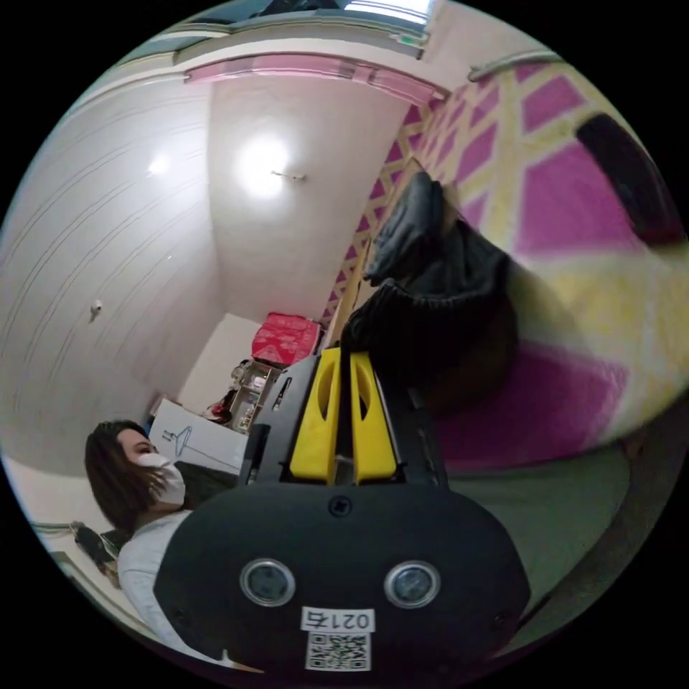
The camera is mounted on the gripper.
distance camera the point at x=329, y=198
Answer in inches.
roughly 61.2 in
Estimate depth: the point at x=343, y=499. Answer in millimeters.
roughly 47 mm
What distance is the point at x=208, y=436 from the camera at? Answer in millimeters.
roughly 2002 mm
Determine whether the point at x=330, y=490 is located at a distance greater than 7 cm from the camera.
nope
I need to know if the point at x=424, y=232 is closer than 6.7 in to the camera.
nope
